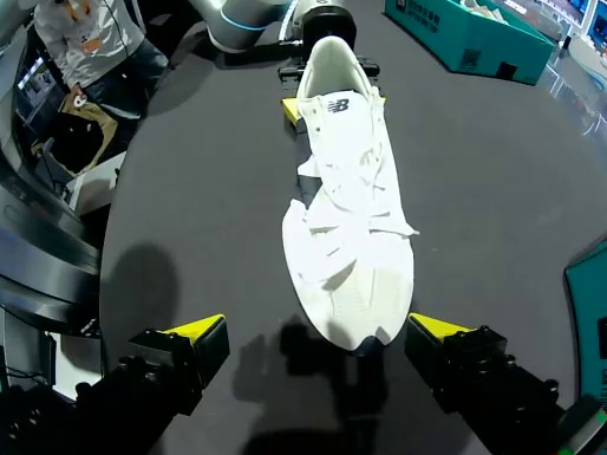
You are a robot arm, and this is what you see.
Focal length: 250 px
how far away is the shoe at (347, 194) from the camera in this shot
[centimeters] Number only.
16.9
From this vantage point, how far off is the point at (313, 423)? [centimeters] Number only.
17.5
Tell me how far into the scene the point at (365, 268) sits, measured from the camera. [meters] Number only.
0.157
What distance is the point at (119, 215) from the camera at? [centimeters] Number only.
29.5
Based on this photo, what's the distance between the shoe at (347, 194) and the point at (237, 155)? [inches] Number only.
7.5
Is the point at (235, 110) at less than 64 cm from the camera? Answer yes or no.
yes
